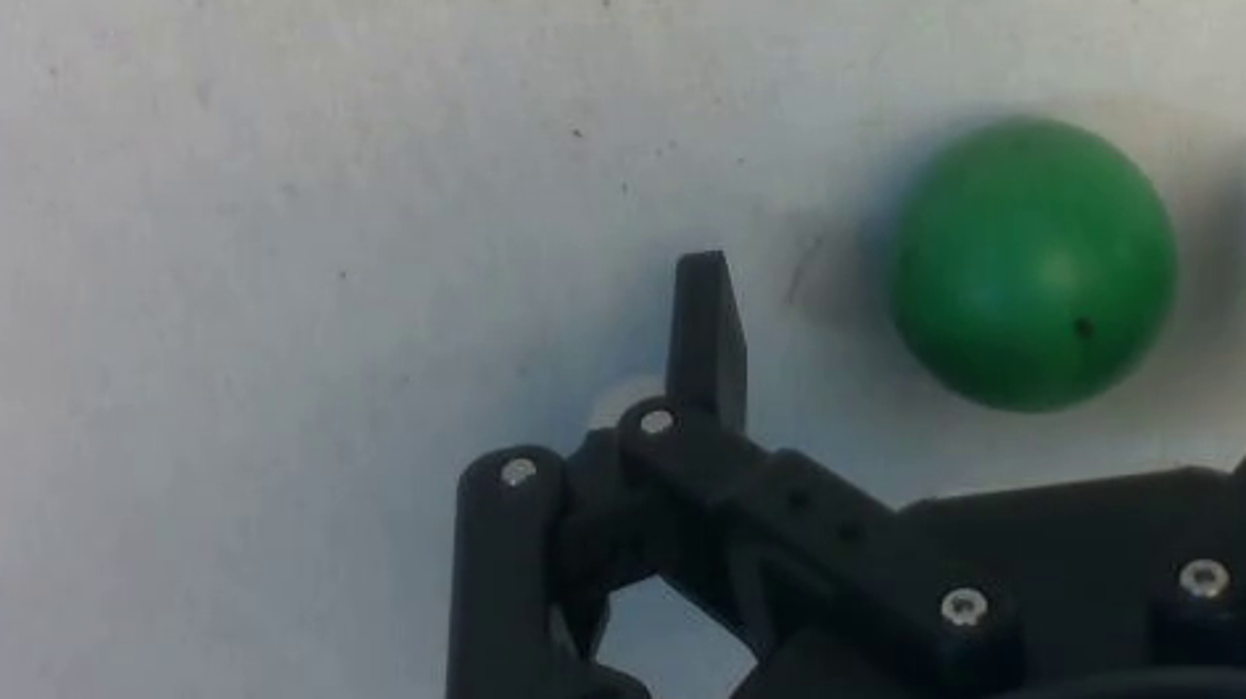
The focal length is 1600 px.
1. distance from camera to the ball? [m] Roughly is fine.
0.22
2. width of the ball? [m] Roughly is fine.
0.04
